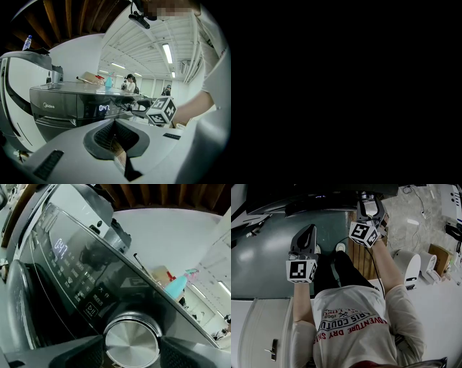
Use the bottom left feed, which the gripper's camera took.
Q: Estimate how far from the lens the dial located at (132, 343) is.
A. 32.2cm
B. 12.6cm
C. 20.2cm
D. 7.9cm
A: D
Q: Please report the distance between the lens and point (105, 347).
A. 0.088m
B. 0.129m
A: A
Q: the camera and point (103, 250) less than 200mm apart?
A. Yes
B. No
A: A
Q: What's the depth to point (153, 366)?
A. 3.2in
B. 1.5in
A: A
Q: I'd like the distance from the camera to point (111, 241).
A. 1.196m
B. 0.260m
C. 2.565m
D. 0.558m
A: A
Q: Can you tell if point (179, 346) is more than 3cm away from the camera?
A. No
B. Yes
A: B
